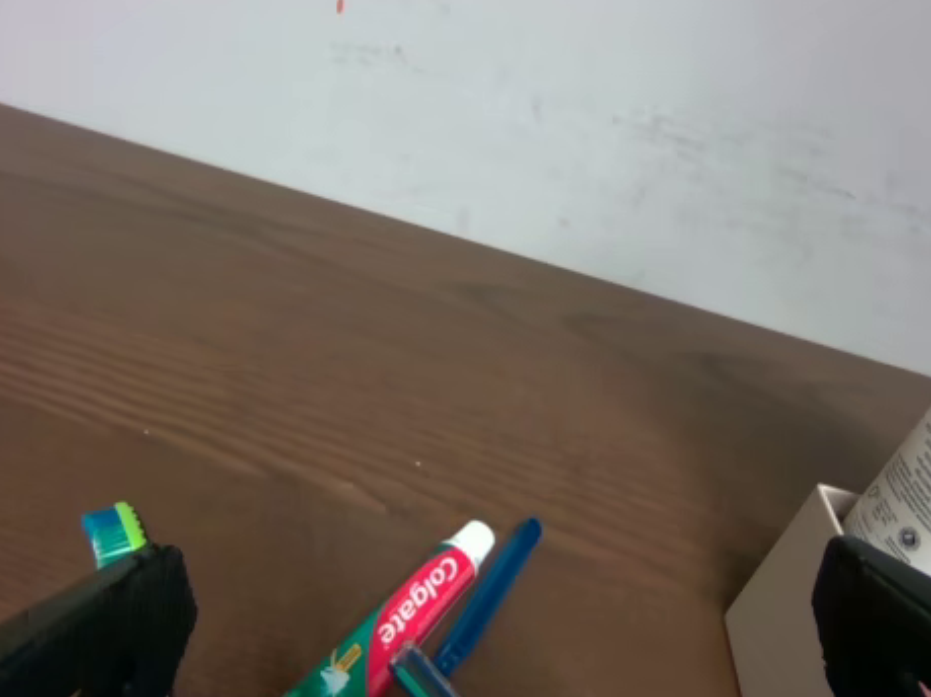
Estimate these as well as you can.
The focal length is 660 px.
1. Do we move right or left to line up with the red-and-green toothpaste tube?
Left
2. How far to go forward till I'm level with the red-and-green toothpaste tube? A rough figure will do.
Approx. 3 inches
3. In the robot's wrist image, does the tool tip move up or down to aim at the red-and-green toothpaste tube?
Down
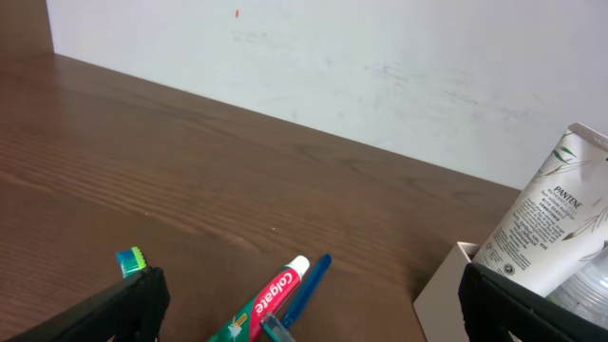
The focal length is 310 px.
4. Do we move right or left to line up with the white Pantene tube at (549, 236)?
Right
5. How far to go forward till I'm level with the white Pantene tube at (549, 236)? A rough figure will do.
Approx. 4 inches
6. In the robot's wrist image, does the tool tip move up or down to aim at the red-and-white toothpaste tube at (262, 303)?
Down
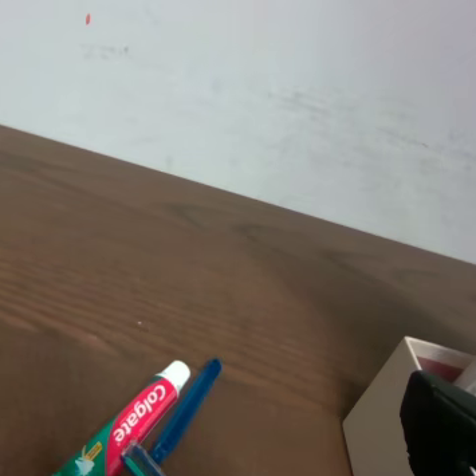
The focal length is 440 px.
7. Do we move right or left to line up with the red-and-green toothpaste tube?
Left
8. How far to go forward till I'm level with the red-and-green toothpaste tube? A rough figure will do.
Approx. 3 inches
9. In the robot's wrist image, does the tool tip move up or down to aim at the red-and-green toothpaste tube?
Down
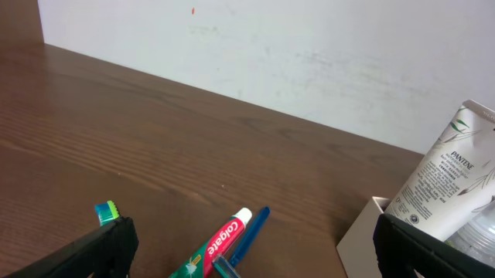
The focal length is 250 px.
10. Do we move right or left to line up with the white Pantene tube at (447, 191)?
Right
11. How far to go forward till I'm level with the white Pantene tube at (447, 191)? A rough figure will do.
Approx. 4 inches
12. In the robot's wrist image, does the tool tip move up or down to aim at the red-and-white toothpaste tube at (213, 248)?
Down
